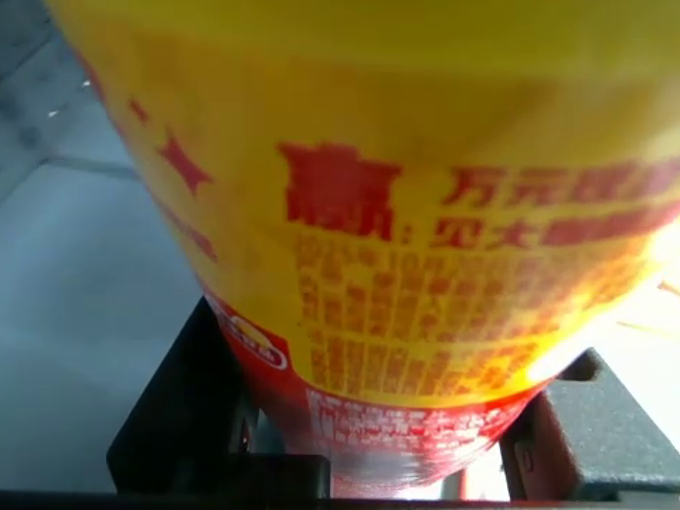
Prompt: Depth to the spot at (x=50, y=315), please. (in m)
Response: Estimated at 0.230 metres.

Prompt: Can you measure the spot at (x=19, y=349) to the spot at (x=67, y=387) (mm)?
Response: I get 35 millimetres.

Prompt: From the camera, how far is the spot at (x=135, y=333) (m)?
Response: The spot at (x=135, y=333) sits about 0.225 metres away.

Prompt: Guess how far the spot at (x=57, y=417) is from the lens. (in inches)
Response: The spot at (x=57, y=417) sits about 7.9 inches away.

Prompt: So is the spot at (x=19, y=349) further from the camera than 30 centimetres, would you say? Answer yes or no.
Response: no

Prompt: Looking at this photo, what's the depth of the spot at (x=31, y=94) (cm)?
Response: Around 27.2 centimetres.

